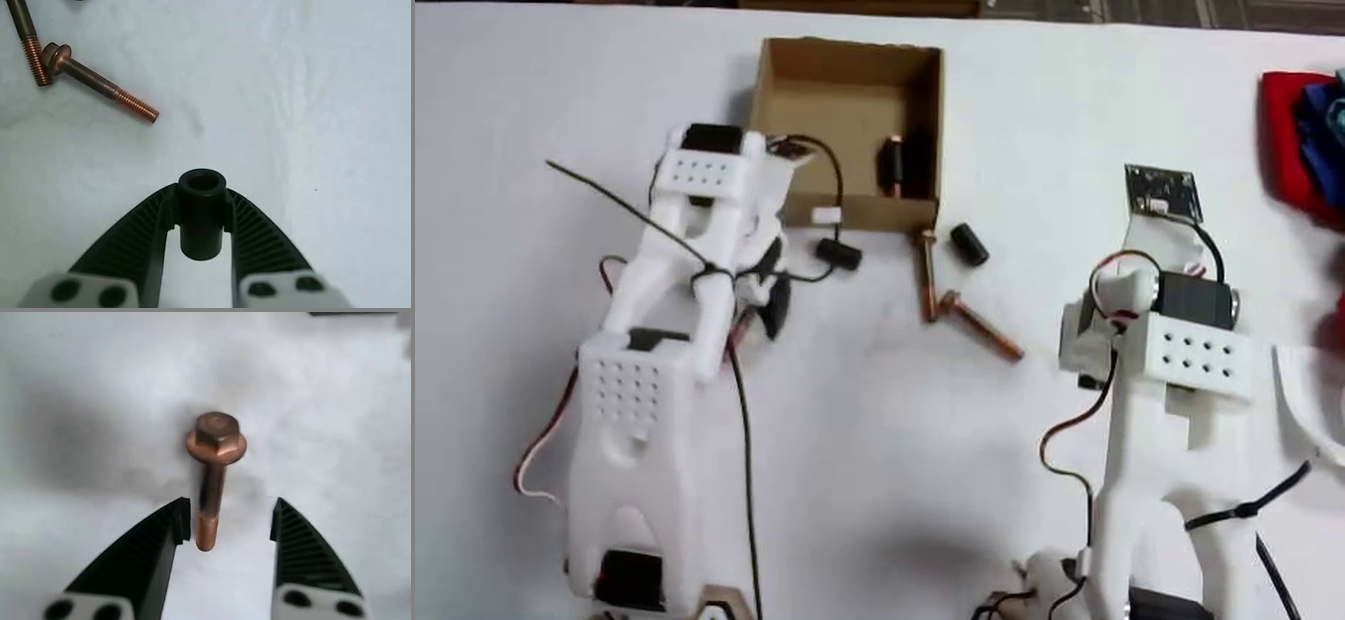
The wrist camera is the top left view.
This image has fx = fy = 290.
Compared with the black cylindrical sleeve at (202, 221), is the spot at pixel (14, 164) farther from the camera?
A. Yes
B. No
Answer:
A.
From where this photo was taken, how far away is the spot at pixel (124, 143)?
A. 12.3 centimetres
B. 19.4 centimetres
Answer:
B.
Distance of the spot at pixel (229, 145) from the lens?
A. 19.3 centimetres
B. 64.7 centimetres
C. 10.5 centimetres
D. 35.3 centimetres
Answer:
A.
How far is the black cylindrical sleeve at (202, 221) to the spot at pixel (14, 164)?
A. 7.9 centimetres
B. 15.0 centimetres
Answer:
B.
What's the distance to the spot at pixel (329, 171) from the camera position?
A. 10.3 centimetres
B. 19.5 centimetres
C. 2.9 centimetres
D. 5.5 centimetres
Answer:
B.
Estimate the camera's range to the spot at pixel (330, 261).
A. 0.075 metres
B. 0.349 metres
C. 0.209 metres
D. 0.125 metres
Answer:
C.
